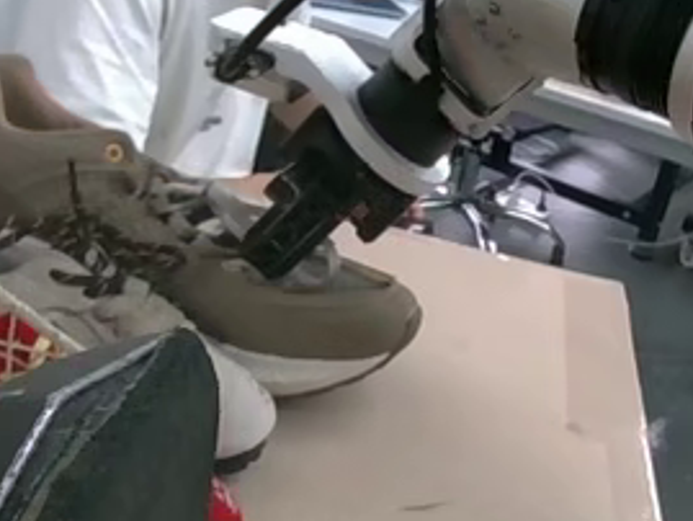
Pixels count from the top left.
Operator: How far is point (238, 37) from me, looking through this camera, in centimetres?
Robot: 41.2cm
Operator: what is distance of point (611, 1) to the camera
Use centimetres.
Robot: 33.6cm
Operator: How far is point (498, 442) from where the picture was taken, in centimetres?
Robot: 46.5cm
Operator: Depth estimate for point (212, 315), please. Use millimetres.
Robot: 435mm
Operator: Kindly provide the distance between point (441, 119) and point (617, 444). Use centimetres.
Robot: 18.5cm
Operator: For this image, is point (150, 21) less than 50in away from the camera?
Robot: yep
